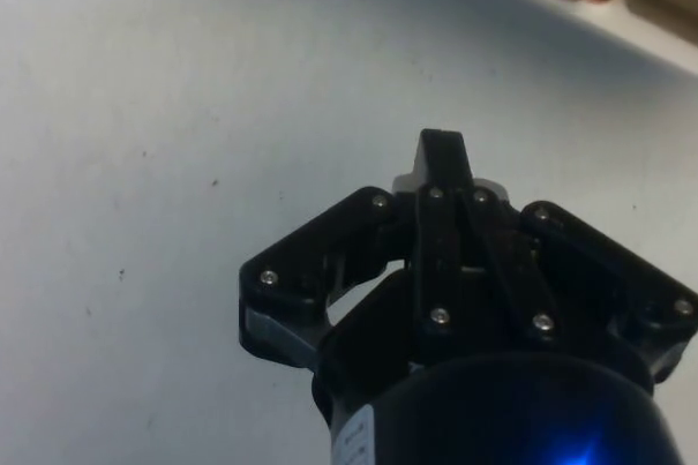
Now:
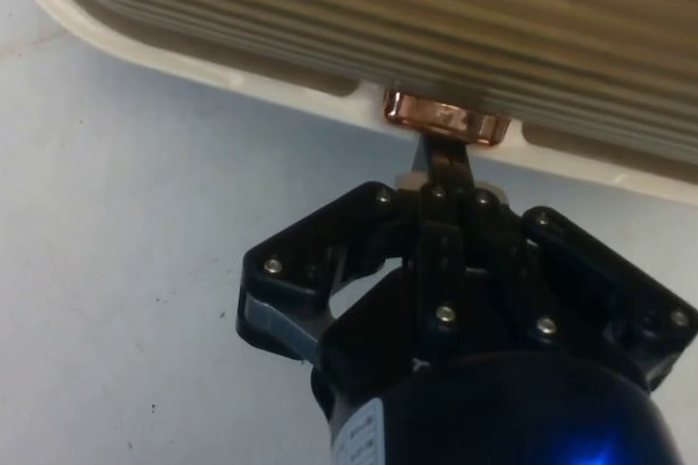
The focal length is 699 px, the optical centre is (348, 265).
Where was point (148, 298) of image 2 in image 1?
[133, 149]
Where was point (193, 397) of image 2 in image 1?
[168, 267]
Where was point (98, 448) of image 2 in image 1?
[53, 311]
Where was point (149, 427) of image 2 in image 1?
[114, 294]
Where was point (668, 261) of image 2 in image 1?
[680, 183]
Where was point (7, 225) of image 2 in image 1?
out of view
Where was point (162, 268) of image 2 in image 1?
[153, 117]
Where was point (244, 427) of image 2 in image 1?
[219, 306]
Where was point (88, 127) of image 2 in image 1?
out of view
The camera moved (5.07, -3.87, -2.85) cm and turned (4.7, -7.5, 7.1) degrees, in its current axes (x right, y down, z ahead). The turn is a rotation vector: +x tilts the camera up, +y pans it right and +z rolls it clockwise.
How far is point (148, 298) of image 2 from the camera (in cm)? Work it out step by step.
Match in image 1: (133, 149)
Lens distortion: small
Corrected for the turn = (133, 149) rotated by (-4.7, 7.5, -7.1) degrees = (222, 231)
Shift in x = 222 - 148 = 74 px
Pixels from centre = 222 - 348 = -126 px
Depth = (focal length * move right - pixels from centre * move ahead) / shift = (699 * 5.07 - (-126) * (-2.85)) / 74 = (3543.93 - 359.1) / 74 = 3184.83 / 74 = 43.0 cm
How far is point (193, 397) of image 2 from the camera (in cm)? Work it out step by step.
Match in image 1: (168, 267)
Lens distortion: small
Corrected for the turn = (168, 267) rotated by (-4.7, 7.5, -7.1) degrees = (267, 340)
Shift in x = 267 - 193 = 74 px
Pixels from centre = 267 - 348 = -81 px
Depth = (focal length * move right - pixels from centre * move ahead) / shift = (699 * 5.07 - (-81) * (-2.85)) / 74 = (3543.93 - 230.85) / 74 = 3313.08 / 74 = 44.8 cm
